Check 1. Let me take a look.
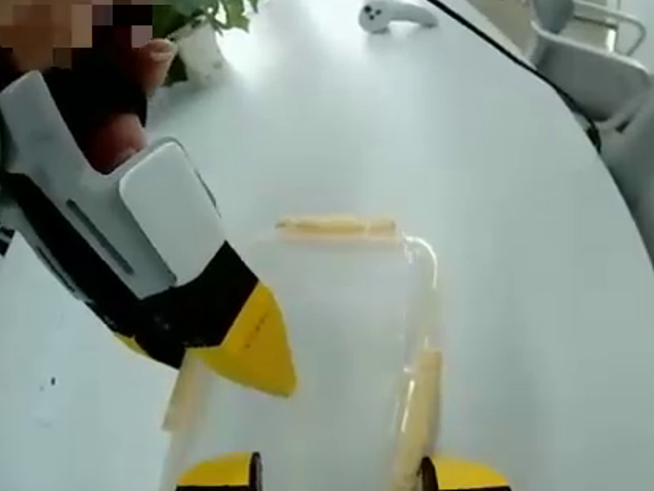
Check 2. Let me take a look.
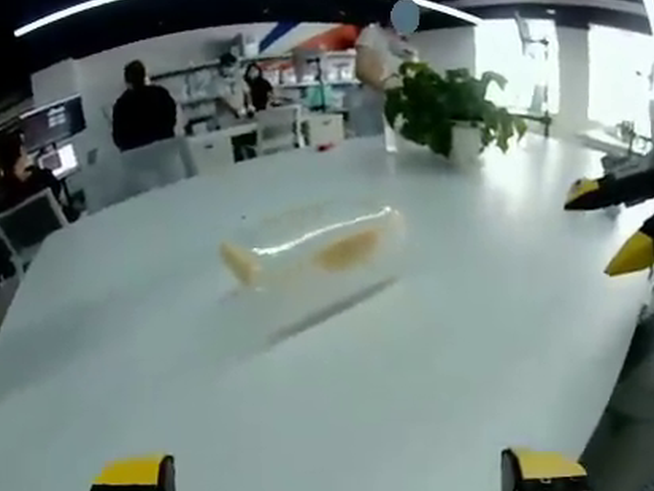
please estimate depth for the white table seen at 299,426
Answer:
20.7 centimetres
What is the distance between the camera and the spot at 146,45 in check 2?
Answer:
352.9 centimetres
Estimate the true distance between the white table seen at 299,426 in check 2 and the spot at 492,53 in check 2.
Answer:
578.8 centimetres
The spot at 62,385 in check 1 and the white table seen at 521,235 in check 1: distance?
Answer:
47.4 centimetres
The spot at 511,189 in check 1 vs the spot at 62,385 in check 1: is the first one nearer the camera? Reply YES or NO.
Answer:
YES
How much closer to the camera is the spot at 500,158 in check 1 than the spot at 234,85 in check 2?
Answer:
408.9 centimetres
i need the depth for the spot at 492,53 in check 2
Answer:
424.4 centimetres
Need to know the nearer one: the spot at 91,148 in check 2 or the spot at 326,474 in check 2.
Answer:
the spot at 326,474 in check 2
